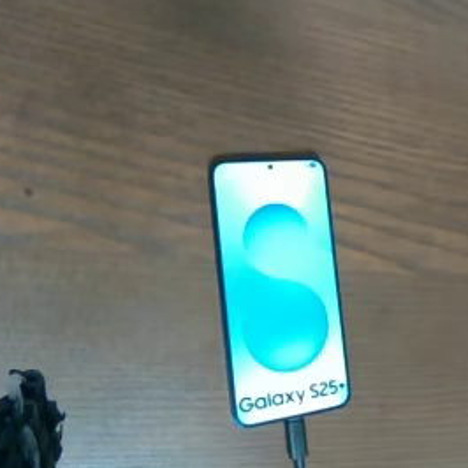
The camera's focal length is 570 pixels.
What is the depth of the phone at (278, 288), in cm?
34.4
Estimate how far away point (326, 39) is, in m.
0.387
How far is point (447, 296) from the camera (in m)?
0.406
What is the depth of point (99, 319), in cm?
31.1
